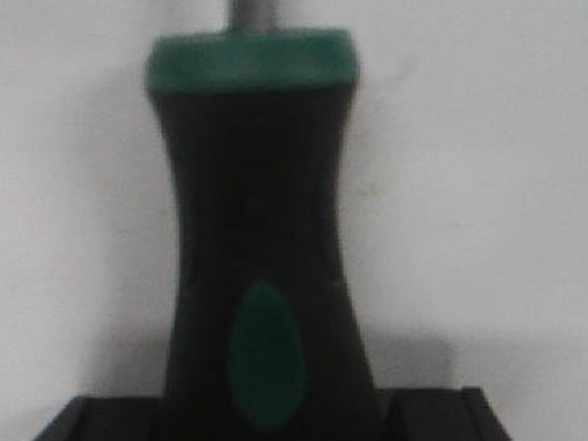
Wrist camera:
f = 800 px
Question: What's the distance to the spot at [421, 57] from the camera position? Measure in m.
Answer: Looks like 0.121 m.

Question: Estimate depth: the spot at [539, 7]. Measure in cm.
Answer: Looks like 12.0 cm.

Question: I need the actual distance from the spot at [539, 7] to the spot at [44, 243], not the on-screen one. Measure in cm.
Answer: About 8.0 cm.

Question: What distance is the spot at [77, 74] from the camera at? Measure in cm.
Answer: Its depth is about 11.8 cm.

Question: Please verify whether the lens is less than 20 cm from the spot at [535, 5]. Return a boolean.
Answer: true

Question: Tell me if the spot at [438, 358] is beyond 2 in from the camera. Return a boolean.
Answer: true

